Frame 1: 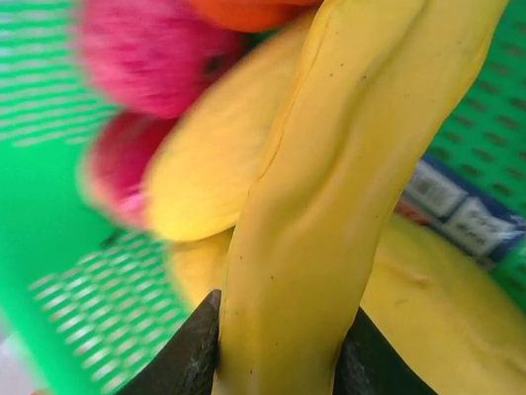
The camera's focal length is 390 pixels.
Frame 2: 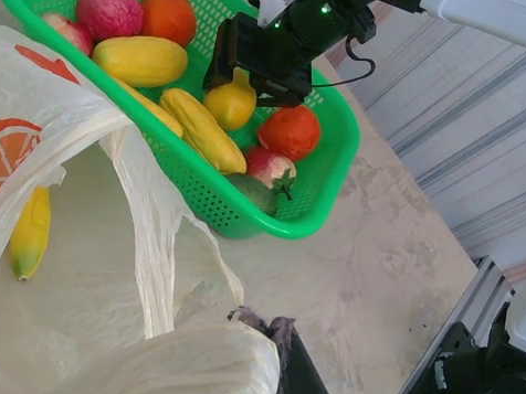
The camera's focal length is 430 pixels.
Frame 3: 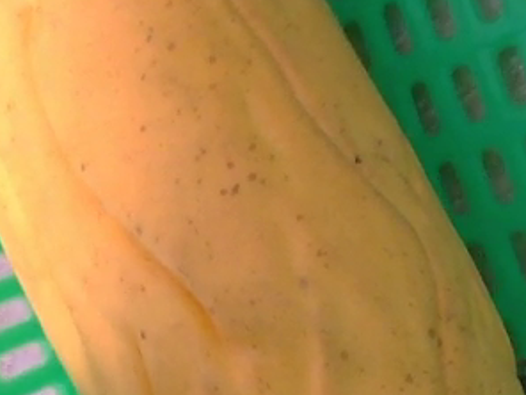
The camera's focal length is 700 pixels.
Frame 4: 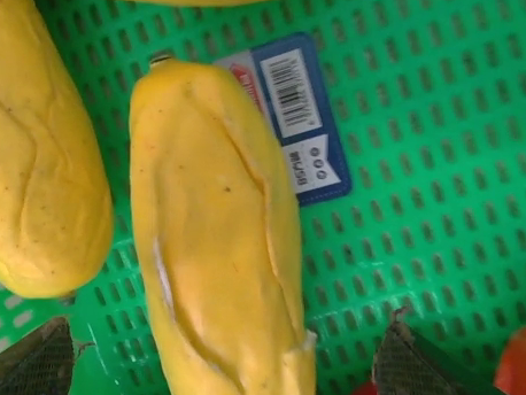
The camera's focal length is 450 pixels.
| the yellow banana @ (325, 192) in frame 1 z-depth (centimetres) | 7.6 |
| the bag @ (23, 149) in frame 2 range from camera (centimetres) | 19.3 |
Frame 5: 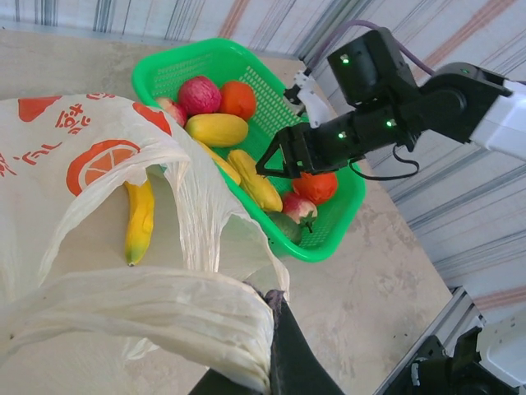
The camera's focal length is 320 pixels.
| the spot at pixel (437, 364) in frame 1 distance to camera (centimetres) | 11.5 |
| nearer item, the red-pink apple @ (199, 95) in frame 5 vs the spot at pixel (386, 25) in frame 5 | red-pink apple @ (199, 95) in frame 5 |
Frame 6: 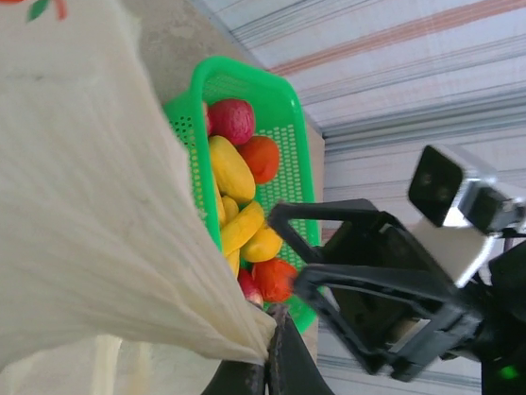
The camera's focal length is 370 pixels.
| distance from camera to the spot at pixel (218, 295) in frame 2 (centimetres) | 43.1 |
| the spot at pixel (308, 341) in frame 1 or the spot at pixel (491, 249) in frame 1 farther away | spot at pixel (491, 249) in frame 1 |
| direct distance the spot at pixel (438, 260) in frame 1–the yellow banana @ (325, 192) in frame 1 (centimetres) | 6.8 |
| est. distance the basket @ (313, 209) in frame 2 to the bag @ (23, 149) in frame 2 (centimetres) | 28.8 |
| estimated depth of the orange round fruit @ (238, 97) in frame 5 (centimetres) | 55.2 |
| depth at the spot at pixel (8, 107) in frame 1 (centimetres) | 18.3 |
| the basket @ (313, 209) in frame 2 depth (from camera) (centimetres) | 43.1 |
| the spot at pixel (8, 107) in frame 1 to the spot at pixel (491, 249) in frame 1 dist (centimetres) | 21.5 |
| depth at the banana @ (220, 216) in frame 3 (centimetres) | 6.9 |
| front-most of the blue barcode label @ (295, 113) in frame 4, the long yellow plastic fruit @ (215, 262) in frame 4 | long yellow plastic fruit |
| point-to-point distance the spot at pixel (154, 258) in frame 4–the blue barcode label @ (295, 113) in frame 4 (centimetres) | 6.6 |
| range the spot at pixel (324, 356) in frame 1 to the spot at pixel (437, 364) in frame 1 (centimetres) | 5.4 |
